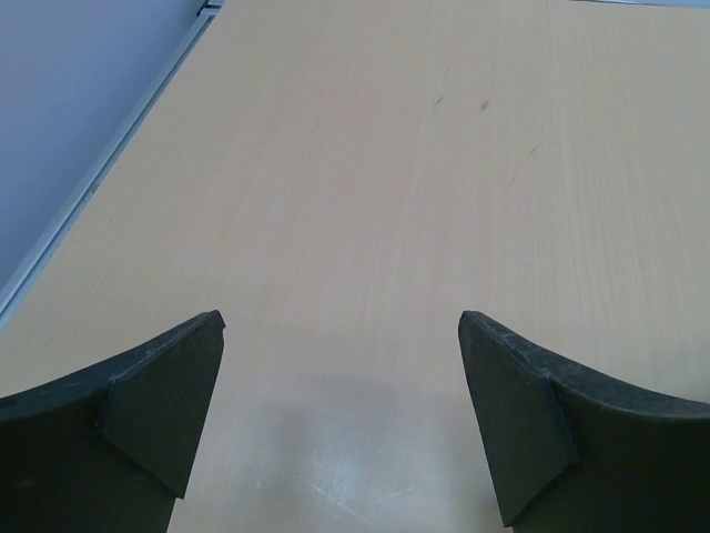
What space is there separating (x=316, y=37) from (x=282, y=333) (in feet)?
0.902

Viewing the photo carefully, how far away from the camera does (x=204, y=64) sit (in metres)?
0.359

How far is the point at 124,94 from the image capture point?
364 millimetres

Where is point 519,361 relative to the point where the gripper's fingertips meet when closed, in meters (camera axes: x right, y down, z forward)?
(0.042, 0.004, -0.053)

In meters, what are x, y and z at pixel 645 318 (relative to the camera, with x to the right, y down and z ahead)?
(0.147, 0.023, 0.220)

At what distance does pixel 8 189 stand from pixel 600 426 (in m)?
0.348

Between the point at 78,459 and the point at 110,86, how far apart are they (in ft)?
1.198

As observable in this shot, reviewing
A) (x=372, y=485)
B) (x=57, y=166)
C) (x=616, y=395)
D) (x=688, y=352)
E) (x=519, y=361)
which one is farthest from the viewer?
(x=57, y=166)

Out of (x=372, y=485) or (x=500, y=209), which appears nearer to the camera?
(x=372, y=485)

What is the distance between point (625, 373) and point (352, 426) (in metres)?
0.133

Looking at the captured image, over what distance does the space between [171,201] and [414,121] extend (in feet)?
0.573

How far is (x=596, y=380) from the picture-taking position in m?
0.085

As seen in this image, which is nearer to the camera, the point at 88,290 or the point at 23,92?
the point at 88,290

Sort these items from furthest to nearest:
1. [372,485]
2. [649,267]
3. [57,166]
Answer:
[57,166], [649,267], [372,485]

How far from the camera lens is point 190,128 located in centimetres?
31.8

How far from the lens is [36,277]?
0.898 feet

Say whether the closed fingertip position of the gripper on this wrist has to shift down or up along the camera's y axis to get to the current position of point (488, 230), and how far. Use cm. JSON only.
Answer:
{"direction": "up", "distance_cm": 4.1}

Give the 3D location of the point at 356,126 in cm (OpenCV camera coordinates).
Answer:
(-0.1, -10.4, 30.8)

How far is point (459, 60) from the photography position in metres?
0.342

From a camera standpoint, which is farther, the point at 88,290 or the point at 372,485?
the point at 88,290

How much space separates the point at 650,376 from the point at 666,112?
0.200m

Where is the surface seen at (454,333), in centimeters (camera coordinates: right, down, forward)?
(4.9, 3.1, 22.2)

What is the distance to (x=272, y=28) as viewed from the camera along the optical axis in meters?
0.383

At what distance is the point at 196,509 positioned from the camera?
0.615ft

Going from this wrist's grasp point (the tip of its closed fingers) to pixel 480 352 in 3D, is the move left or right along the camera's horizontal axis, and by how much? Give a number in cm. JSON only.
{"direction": "right", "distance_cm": 4.1}

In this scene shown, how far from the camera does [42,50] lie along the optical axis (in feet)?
0.953

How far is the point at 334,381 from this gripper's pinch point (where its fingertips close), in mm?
74
